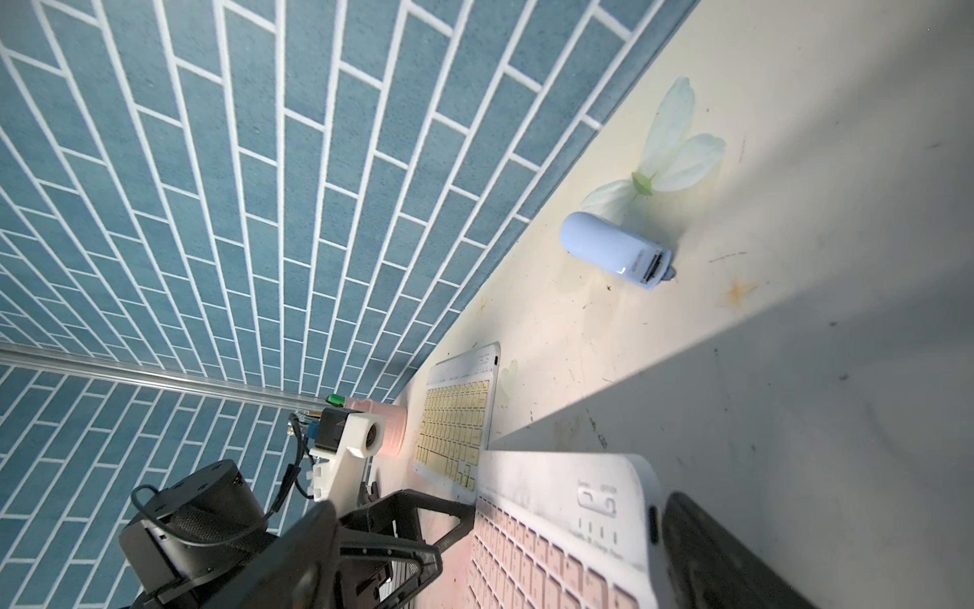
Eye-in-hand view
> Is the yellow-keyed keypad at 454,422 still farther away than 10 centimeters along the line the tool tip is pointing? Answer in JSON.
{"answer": true}
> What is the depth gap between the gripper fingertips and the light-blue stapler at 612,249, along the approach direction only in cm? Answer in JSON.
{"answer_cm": 11.8}
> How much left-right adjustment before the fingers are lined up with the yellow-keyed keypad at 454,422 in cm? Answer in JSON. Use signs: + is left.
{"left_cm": 4.8}
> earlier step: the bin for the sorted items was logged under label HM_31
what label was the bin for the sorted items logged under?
it was logged under label HM_31.
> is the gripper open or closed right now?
it's open, with a wide gap between the two dark fingers.
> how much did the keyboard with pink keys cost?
can't tell from the photo
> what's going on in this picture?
a tilted view of a pale tabletop against a blue tiled wall, with a small light-blue object, two keyboards, a pink container and some robot hardware on or around it.
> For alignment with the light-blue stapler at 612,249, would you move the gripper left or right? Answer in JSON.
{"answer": "right"}
